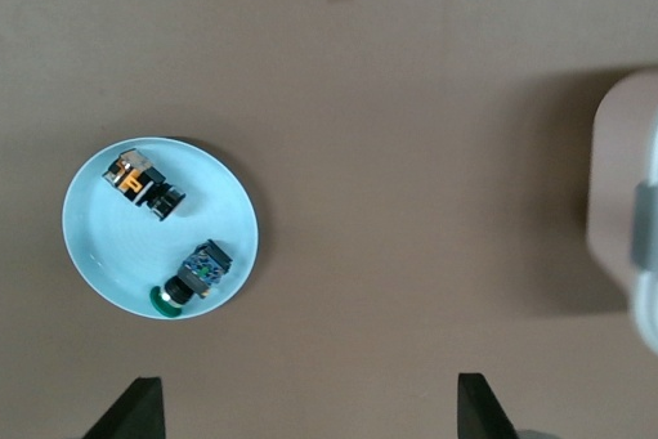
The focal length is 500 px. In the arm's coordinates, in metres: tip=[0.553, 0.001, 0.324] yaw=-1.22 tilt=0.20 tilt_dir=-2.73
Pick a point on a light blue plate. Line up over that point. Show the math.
Light blue plate: at (125, 250)
Spot straight below the gripper: (329, 166)
Error right in the picture ~ -0.205 m
Error up in the picture ~ -0.077 m
Picture right, in the arm's axes = (cos(yaw), sin(yaw)) = (cos(-1.22), sin(-1.22)) = (0.344, -0.939)
Picture up, in the arm's axes = (-sin(yaw), cos(yaw)) = (0.939, 0.344)
Move = error right * picture right + error up * picture up = -0.205 * (0.344, -0.939) + (-0.077) * (0.939, 0.344) = (-0.143, 0.166) m
New position = tip + move = (0.553, 0.001) + (-0.143, 0.166) = (0.410, 0.167) m
Length of the move = sqrt((-0.143)**2 + 0.166**2) = 0.219 m
Lined up to begin with (within 0.02 m)? 0.219 >= 0.02, so no
